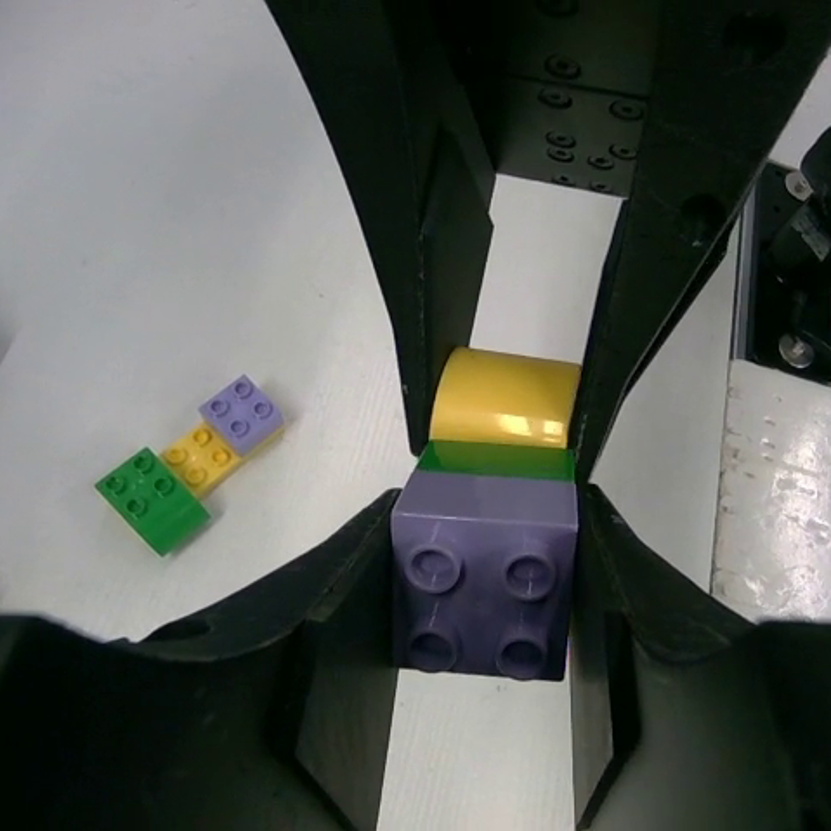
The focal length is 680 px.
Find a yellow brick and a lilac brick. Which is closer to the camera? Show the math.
Yellow brick: at (202, 457), depth ≈ 37.7 cm
Lilac brick: at (483, 543), depth ≈ 11.3 cm
Comparison: 11.3 < 37.7
Answer: lilac brick
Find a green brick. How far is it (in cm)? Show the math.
Location: (143, 491)
Edge pixels: (120, 465), (188, 539)
Size in pixels = √((188 − 120)² + (539 − 465)²) = 100 px
Actual size ≈ 5.1 cm
Depth = focal length × actual size / size in pixels = 680 × 5.1 / 100 = 34.7 cm
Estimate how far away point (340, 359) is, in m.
0.43
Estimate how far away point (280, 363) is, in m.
0.42
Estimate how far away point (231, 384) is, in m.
0.41
